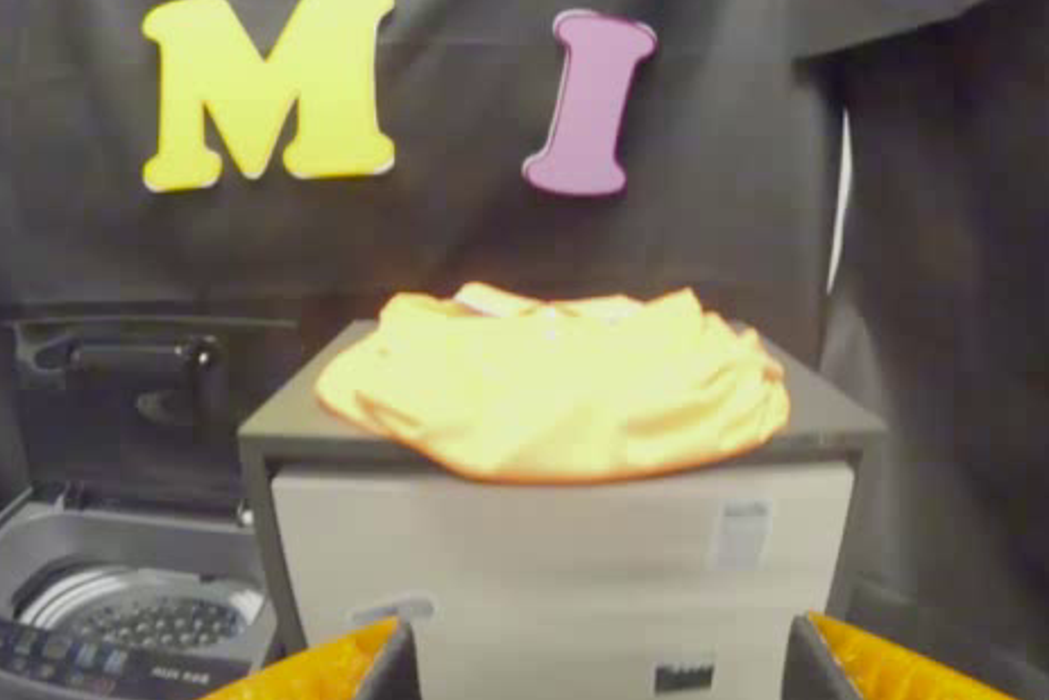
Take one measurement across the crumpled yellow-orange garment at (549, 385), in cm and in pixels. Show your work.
Physical span ≈ 29.9 cm
Opposite edges: (307, 377), (787, 393)
Span in the image = √((787 − 307)² + (393 − 377)²) = 480 px
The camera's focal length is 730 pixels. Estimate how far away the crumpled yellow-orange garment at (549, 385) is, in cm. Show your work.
Distance = focal length × physical span / span in the image = 730 × 29.9 / 480 = 45.5 cm
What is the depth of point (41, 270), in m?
0.835
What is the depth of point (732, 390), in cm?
41.5
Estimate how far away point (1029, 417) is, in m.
0.655
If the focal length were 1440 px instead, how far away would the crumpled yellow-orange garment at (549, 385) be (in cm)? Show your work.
Distance = focal length × physical span / span in the image = 1440 × 29.9 / 480 = 89.7 cm
